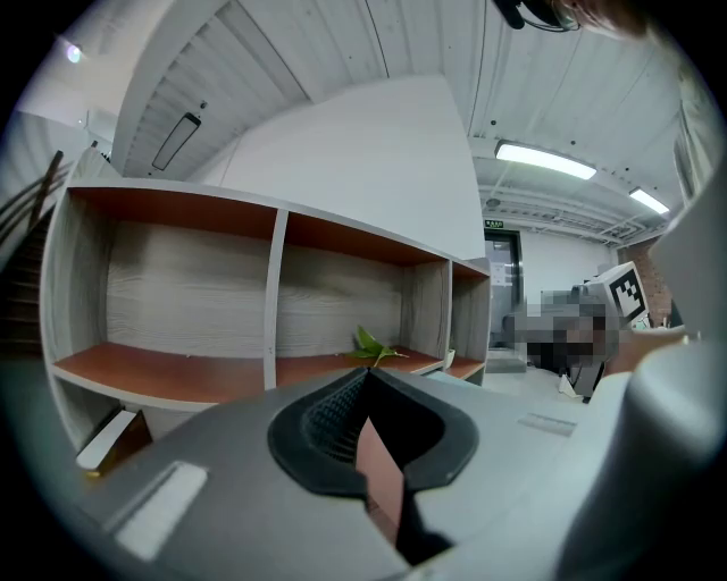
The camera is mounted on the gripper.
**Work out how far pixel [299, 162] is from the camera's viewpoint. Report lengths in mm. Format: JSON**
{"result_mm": 355}

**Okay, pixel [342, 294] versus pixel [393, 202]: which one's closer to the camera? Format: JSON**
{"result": "pixel [342, 294]"}

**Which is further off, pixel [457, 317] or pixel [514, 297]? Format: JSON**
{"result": "pixel [514, 297]"}

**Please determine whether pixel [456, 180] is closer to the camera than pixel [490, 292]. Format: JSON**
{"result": false}

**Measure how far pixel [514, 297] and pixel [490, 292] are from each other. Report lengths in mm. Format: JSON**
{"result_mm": 3396}

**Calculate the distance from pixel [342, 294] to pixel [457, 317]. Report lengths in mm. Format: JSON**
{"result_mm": 422}

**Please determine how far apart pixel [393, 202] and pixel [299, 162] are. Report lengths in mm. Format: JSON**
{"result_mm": 273}

